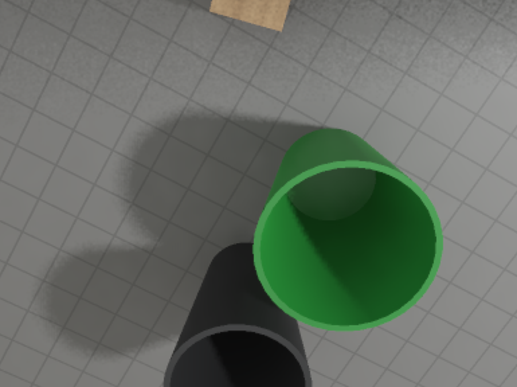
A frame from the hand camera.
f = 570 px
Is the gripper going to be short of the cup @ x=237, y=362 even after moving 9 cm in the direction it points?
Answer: yes
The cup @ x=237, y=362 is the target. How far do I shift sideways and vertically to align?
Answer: 3 cm to the left, then 16 cm down
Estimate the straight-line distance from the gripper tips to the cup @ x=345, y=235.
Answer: roughly 24 cm
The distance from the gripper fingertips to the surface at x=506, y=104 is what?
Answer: roughly 27 cm
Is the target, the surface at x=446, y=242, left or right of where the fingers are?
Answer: right
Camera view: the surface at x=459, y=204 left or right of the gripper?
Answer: right
